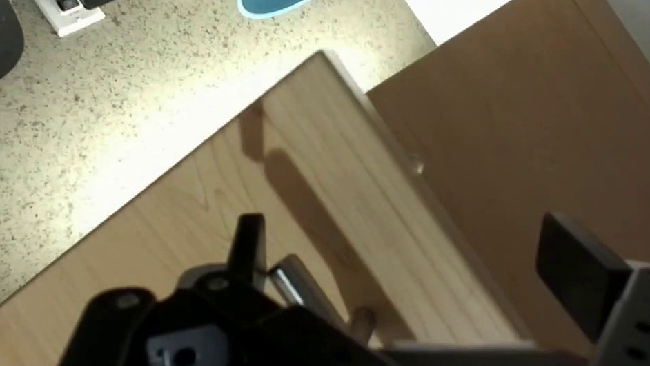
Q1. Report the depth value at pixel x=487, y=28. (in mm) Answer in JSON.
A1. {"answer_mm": 532}

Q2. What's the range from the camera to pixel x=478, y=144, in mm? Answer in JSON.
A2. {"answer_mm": 500}

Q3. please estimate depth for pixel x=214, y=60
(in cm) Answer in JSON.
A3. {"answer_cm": 78}

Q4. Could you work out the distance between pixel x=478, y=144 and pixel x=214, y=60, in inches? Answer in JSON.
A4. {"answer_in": 18}

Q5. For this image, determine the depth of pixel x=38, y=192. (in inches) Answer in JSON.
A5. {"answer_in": 25}

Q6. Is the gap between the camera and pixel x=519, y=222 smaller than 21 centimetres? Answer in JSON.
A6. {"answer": false}

